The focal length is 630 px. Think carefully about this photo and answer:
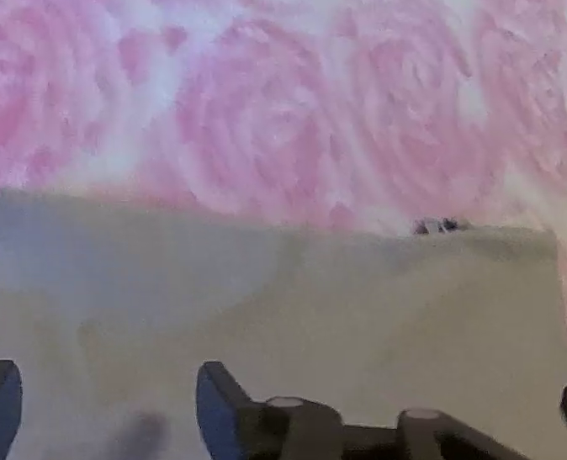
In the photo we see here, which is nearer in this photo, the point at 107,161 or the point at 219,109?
the point at 107,161

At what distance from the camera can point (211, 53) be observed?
0.271 meters

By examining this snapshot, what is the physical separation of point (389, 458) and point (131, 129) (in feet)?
0.587

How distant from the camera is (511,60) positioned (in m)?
0.365

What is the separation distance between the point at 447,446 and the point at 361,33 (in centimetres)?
25.8

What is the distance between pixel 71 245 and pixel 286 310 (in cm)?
8.4

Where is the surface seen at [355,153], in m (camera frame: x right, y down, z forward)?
(0.033, -0.034, 0.281)

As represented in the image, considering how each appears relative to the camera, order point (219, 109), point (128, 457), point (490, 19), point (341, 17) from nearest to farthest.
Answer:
point (128, 457)
point (219, 109)
point (341, 17)
point (490, 19)

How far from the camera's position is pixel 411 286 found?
0.875ft

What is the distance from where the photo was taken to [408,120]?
0.303 m

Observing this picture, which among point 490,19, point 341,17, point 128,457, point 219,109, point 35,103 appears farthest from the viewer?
point 490,19

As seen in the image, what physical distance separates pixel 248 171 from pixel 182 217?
0.119ft

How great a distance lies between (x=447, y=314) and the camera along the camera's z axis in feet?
0.884

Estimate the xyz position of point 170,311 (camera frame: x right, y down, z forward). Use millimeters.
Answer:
(-40, 29, 220)

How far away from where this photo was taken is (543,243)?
30.7 cm

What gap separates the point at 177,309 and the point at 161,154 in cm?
6.2

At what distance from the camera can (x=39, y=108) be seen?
228mm

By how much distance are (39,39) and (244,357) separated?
0.154 m

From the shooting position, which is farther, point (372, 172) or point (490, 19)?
point (490, 19)

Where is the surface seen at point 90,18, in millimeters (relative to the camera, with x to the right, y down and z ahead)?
(-81, -93, 254)

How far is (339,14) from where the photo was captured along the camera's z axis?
1.032 feet

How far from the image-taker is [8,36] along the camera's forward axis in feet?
0.771

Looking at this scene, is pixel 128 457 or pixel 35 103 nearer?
pixel 128 457
